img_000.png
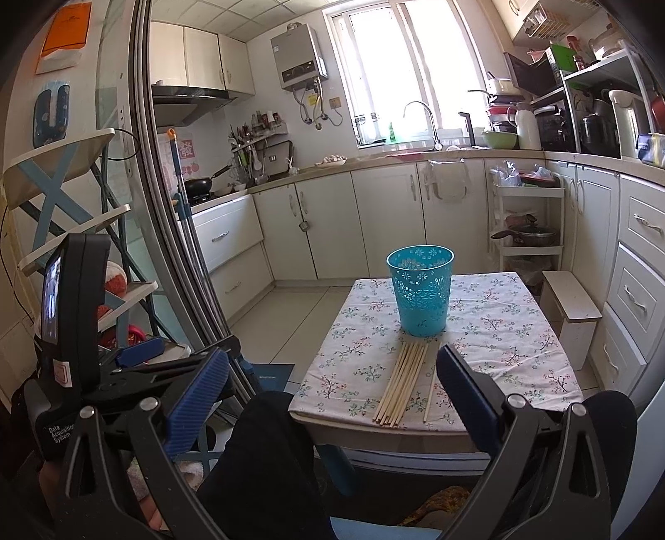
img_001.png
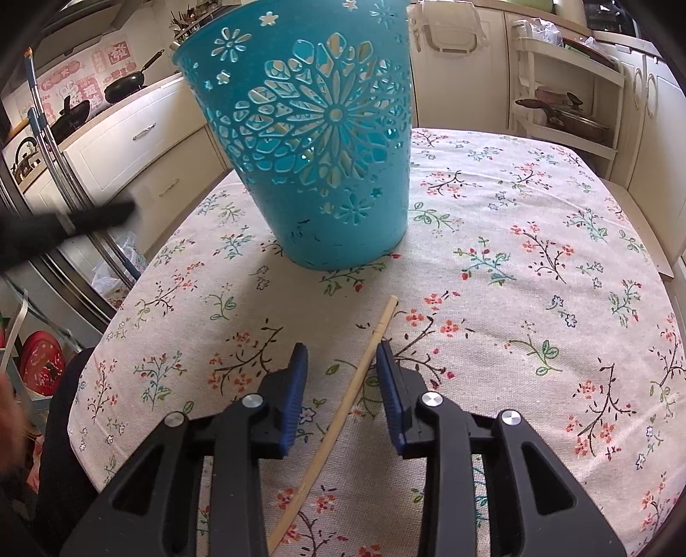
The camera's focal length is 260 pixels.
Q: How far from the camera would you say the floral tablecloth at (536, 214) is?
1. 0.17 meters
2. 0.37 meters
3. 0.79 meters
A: 1
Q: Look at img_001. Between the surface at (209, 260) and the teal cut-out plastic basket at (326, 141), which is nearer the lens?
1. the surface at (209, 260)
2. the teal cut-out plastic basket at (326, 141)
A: 2
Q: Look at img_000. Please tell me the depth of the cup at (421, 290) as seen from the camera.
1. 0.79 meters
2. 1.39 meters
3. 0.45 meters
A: 3
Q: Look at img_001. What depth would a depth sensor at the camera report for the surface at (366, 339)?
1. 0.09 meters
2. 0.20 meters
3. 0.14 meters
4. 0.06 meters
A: 3
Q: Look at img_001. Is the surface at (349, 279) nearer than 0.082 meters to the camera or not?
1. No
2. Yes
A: 1
